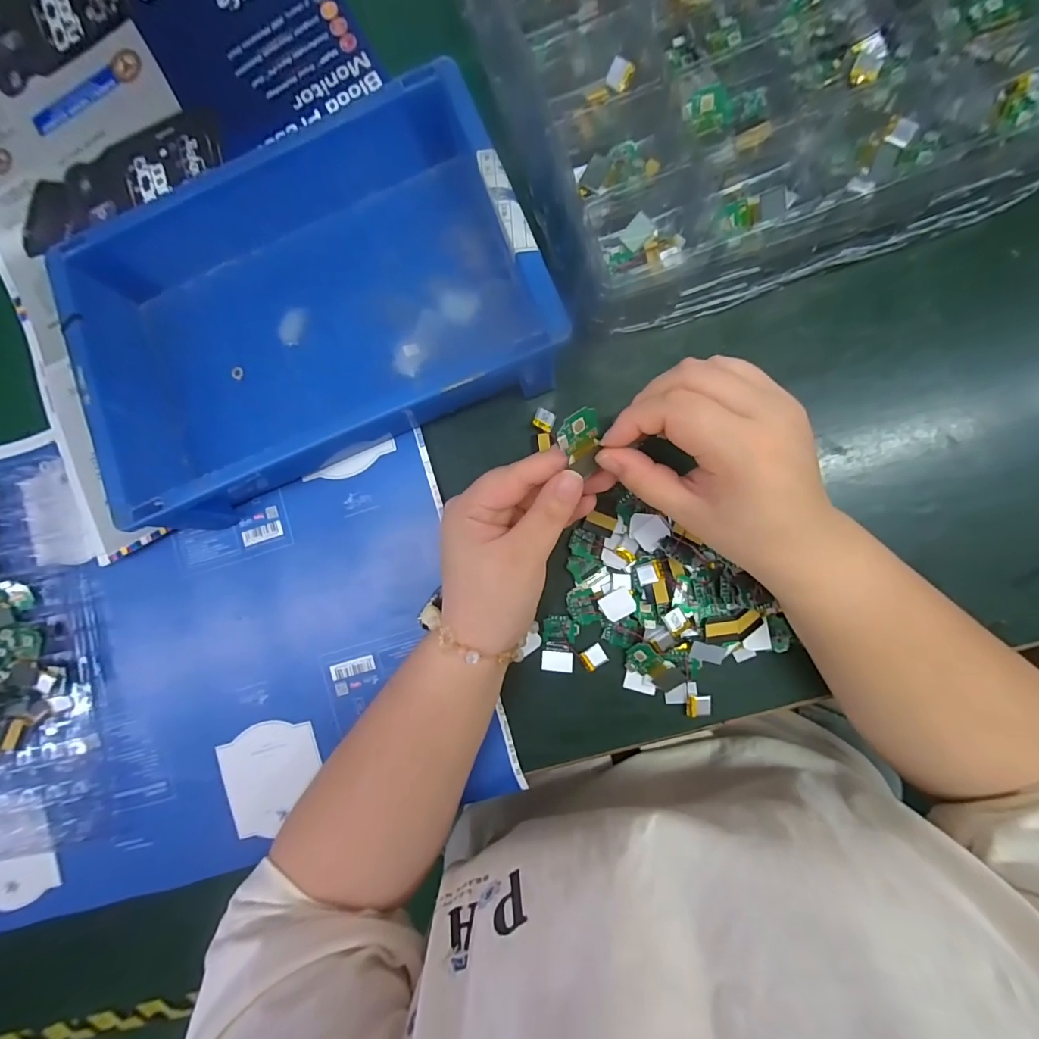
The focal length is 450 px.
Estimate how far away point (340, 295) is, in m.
0.278
